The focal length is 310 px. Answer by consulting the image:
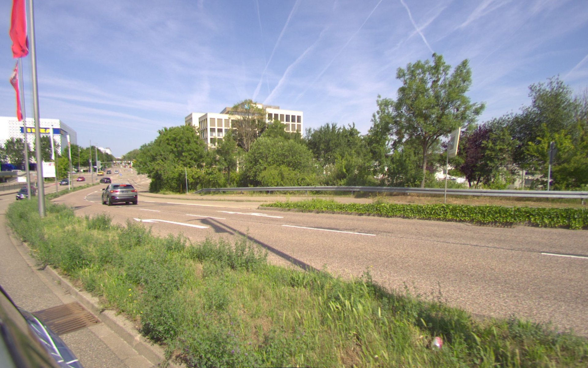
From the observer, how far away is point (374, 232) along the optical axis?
7932 mm

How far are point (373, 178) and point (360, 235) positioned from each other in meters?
18.6

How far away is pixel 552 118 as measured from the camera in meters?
29.0

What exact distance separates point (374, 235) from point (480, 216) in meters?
3.57

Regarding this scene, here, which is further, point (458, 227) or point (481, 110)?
point (481, 110)

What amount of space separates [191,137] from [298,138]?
2664cm

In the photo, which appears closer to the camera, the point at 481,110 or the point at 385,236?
the point at 385,236

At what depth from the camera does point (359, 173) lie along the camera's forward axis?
24.0m

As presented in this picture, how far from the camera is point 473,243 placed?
6146 mm

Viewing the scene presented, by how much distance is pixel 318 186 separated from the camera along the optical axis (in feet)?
83.9

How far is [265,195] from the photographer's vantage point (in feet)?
90.6

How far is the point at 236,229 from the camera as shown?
906cm

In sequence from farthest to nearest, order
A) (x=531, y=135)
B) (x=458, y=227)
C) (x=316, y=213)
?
(x=531, y=135), (x=316, y=213), (x=458, y=227)

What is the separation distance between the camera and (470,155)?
117ft

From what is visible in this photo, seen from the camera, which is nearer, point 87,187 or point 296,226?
point 296,226

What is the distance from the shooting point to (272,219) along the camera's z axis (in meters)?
11.6

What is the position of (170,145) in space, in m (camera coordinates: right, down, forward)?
(-22.76, -7.02, 58.41)

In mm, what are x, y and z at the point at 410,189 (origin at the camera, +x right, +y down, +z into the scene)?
(7229, 415, 18250)

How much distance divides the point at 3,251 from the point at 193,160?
5422cm

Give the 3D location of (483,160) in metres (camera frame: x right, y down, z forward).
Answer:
(22.48, -2.49, 35.39)

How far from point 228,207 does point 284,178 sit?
8.57 m

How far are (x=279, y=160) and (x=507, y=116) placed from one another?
25513 mm

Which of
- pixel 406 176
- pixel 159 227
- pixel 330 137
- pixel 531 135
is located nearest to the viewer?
pixel 159 227
